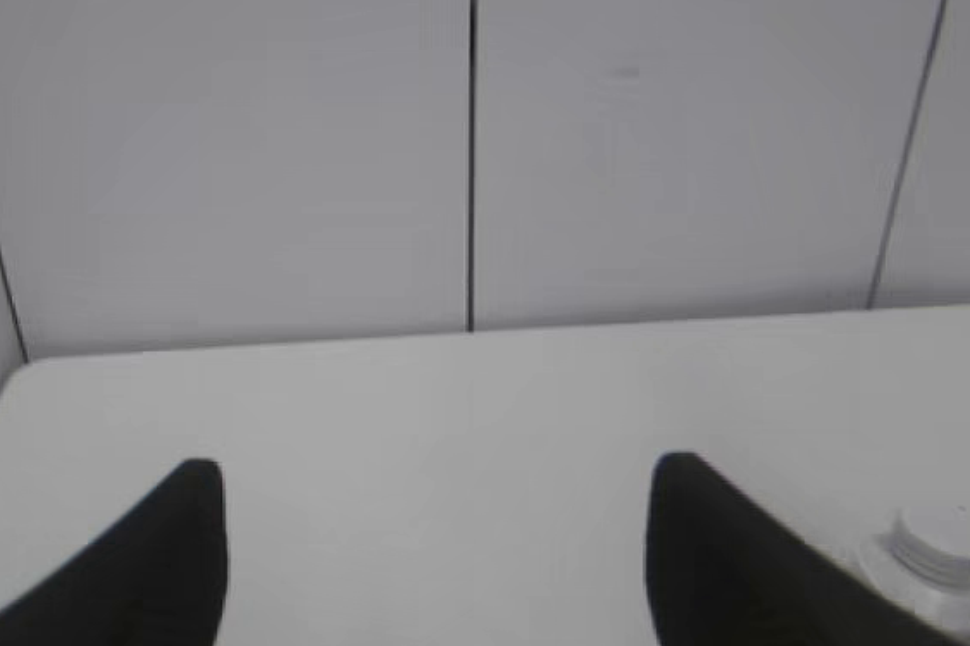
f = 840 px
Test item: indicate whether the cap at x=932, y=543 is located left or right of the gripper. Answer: Right for the cap at x=932, y=543.
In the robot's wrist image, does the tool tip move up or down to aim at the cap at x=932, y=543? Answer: Shift down.
